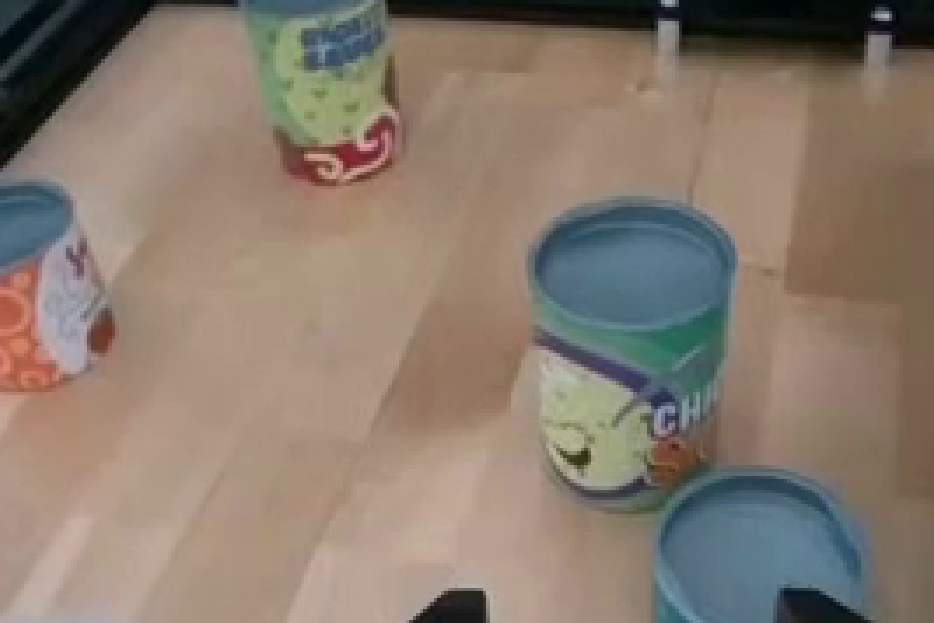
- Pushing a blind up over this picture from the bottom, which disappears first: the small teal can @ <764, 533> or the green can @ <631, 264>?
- The small teal can
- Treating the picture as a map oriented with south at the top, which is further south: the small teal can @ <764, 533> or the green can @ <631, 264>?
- The green can
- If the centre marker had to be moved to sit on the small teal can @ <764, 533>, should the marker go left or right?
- Right
